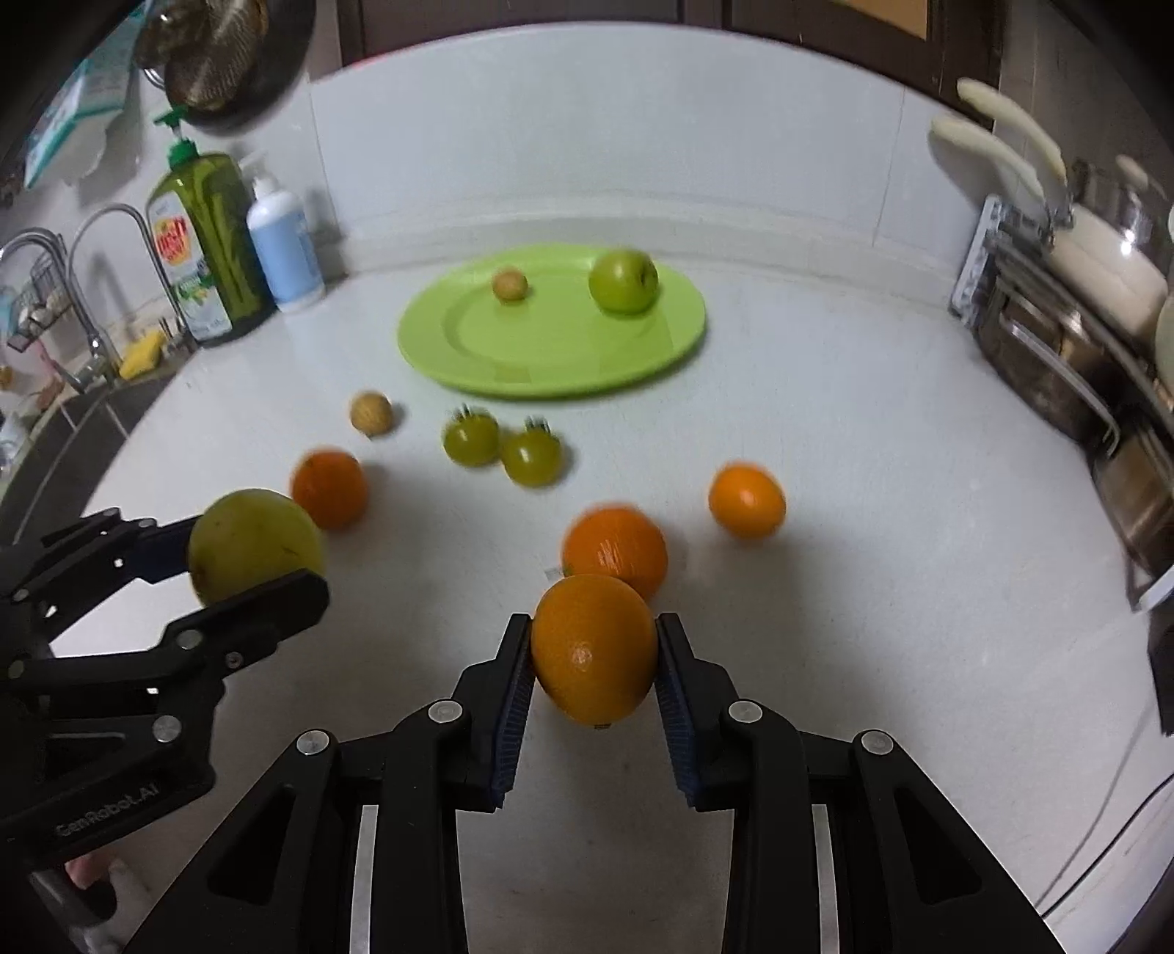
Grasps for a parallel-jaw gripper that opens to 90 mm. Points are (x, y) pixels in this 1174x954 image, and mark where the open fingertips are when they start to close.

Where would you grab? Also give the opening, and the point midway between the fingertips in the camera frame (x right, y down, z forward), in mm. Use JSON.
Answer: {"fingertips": [[338, 415], [415, 436]], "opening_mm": 67, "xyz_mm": [-130, -47, 243]}

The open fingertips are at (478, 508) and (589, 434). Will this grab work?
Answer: Yes

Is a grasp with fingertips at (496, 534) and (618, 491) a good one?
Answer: No

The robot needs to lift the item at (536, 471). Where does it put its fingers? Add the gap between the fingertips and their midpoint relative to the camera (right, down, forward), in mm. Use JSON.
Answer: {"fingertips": [[484, 476], [584, 459]], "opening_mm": 50, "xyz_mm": [-29, -18, 219]}

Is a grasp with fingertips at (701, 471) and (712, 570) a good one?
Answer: No

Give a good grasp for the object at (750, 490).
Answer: [[670, 517], [803, 515]]

